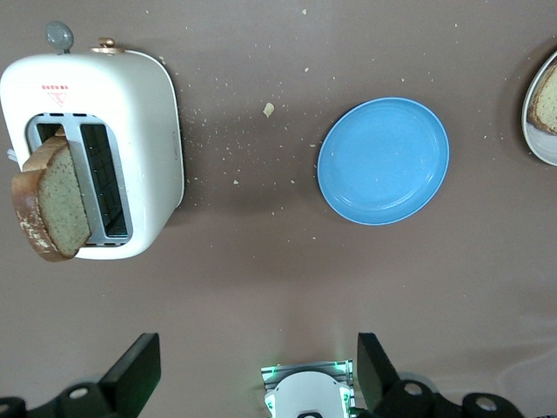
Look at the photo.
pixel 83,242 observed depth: 36.5 cm
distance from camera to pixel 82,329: 64.9 cm
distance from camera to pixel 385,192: 53.9 cm
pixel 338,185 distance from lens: 52.9 cm
